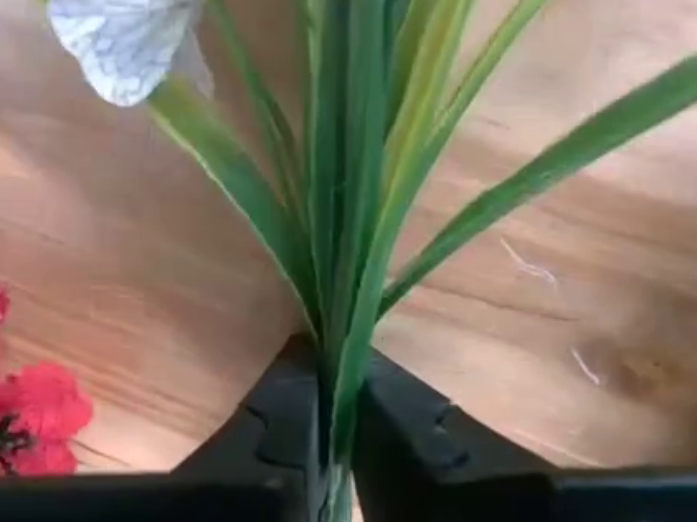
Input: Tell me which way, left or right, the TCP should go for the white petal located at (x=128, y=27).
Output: From what I can see, left.
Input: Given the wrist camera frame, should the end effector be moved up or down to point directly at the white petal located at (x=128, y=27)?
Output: Up, as the camera sees it.
